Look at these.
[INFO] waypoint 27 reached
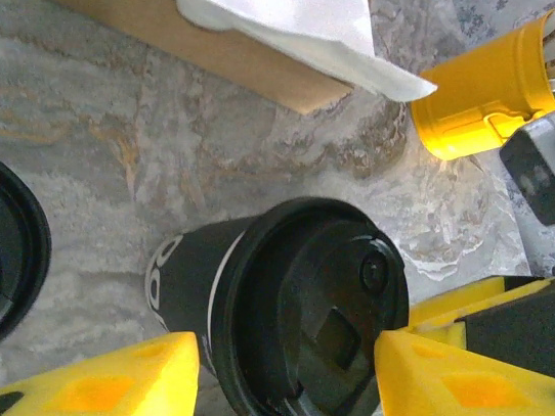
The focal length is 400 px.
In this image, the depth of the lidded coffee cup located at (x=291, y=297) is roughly 0.127m.
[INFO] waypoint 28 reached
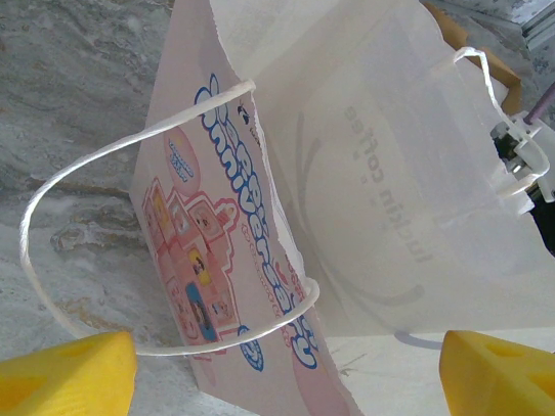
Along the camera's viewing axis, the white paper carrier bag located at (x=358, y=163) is 0.270m out.
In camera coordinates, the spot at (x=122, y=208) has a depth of 0.404m.
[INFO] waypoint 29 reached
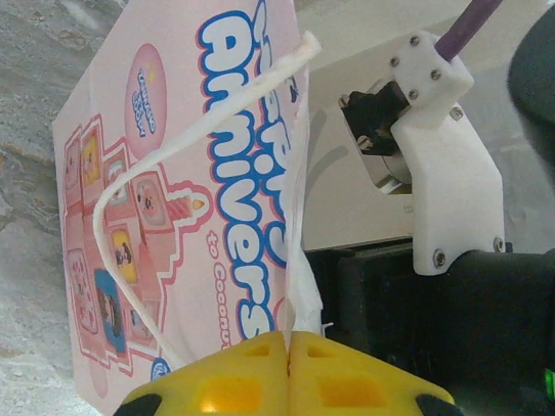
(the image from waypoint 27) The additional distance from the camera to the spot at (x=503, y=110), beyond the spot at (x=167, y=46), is 0.068m.
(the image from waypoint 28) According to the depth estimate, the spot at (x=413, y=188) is 0.236m from the camera.
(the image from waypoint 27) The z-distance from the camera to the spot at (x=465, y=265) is 0.391m.
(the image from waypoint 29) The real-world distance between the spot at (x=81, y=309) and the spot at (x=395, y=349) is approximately 0.224m.
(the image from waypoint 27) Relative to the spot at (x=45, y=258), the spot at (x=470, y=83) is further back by 0.170m.
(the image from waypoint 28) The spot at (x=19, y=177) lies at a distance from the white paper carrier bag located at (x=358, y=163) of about 0.316m.
